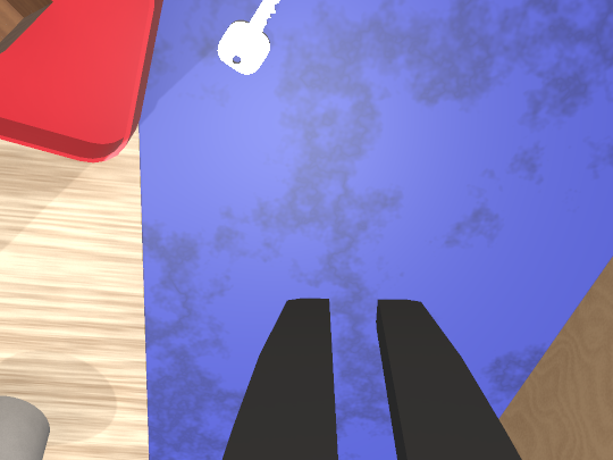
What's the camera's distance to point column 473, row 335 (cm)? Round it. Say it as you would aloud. Thirty-seven centimetres
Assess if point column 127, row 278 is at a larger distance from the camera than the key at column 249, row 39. Yes
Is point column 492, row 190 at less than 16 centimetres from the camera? No
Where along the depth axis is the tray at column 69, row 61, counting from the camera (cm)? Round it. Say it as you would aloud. Twenty-nine centimetres
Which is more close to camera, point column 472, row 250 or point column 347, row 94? Point column 347, row 94
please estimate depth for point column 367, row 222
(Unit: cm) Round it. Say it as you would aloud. Thirty-three centimetres
